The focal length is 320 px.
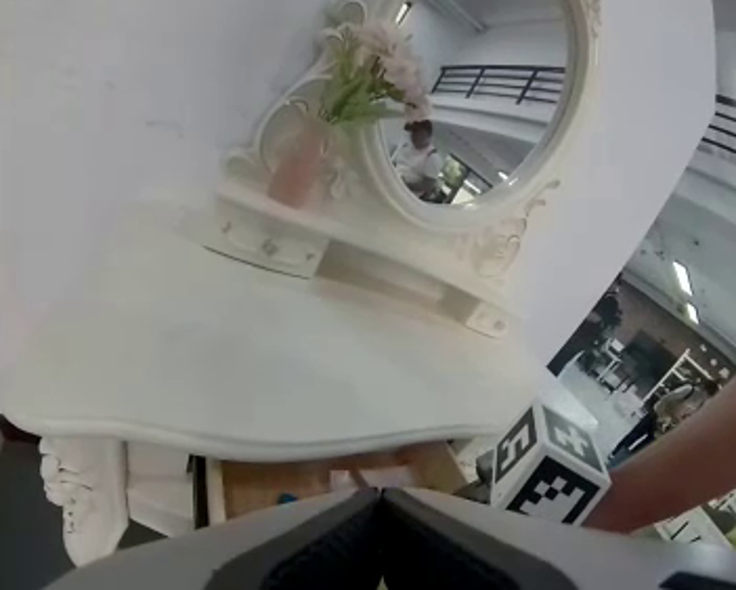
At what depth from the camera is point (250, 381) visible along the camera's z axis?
26.8cm

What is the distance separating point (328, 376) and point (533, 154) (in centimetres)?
70.0

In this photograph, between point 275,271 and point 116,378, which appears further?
point 275,271

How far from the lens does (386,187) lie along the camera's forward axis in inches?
22.63

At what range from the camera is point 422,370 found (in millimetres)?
439

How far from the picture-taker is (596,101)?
2.053 feet

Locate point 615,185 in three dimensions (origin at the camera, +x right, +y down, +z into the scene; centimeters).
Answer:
(75.6, -36.0, 81.8)

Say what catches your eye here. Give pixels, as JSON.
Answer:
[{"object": "oval mirror", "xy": [481, 59]}]

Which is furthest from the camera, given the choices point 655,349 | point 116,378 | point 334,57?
point 655,349

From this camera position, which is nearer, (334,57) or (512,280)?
(334,57)

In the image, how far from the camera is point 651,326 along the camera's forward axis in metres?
4.575

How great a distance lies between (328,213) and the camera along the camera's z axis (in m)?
0.569

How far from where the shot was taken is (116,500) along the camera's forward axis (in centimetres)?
23.2

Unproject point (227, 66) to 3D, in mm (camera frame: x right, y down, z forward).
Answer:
(-214, -354, 421)

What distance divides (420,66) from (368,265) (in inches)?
13.11

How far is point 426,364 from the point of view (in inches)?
18.21

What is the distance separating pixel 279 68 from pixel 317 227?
27.2cm

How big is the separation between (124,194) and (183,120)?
0.507 feet
